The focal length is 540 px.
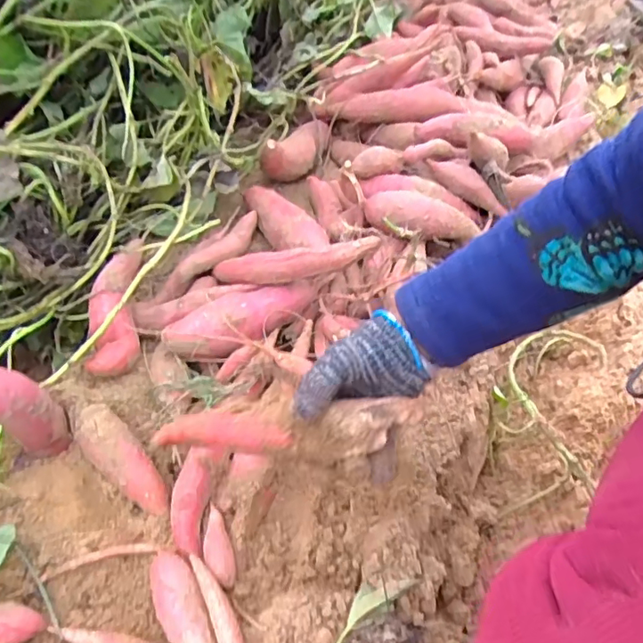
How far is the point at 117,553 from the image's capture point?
52.8 centimetres

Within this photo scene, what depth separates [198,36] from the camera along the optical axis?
0.809m

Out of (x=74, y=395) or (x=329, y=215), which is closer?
(x=74, y=395)

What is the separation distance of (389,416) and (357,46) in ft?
2.817

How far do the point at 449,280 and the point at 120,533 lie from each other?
0.404 meters

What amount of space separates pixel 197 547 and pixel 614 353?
1.856 ft

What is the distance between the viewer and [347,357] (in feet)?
1.353

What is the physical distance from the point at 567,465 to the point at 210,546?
36.9 cm

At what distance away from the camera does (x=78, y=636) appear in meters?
0.485

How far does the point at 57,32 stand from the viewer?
65.5 cm

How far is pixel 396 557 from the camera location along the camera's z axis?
49.2cm

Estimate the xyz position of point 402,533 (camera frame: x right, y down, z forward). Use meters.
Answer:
(0.074, 0.194, 0.498)

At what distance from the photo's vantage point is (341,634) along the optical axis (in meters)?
0.461

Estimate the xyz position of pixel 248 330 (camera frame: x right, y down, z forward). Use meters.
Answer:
(-0.084, 0.011, 0.627)

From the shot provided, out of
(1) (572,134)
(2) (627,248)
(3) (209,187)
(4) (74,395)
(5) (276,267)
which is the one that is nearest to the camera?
(2) (627,248)

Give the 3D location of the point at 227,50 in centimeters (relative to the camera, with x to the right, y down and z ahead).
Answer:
(-14.4, -41.5, 83.3)

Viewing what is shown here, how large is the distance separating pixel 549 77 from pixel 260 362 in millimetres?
932

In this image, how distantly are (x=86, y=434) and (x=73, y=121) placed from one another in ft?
1.388

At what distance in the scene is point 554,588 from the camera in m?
0.183

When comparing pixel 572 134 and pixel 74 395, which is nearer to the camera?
pixel 74 395

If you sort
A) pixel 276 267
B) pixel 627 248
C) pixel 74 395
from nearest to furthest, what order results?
pixel 627 248 → pixel 74 395 → pixel 276 267

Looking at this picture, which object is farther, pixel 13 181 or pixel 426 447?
pixel 13 181

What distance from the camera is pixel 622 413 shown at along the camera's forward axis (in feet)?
2.070
